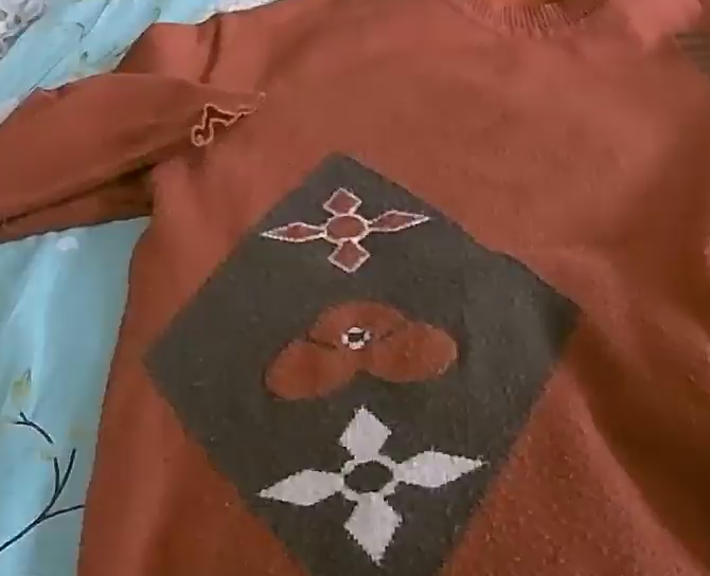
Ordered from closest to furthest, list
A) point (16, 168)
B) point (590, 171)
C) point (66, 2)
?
point (590, 171) < point (16, 168) < point (66, 2)

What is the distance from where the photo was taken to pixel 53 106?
15.89 inches

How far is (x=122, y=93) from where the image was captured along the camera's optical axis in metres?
0.397

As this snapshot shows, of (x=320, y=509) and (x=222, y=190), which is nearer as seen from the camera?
(x=320, y=509)

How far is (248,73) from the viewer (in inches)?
16.41

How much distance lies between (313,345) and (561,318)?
9.7cm

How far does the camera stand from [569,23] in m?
0.426

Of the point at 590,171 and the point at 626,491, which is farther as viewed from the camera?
the point at 590,171

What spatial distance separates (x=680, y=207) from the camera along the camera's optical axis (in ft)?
0.935

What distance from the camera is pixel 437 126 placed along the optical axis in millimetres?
351

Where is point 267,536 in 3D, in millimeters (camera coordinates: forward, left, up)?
(194, 28, -78)

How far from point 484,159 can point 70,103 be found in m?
0.271

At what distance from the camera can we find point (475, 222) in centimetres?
29.4

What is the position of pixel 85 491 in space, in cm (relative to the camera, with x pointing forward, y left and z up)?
(22.1, 10.1, -7.4)

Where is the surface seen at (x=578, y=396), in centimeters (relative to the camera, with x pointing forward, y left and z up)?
(21.8, -7.8, -3.6)

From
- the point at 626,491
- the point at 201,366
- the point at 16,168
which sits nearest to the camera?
the point at 626,491

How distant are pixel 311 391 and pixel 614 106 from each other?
0.846ft

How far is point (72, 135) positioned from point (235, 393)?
23.5 cm

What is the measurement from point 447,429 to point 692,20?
40.2 centimetres

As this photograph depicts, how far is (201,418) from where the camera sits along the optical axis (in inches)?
9.12

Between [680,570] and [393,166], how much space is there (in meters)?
0.232

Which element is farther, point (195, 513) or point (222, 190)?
point (222, 190)

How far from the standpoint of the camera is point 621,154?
0.325 metres
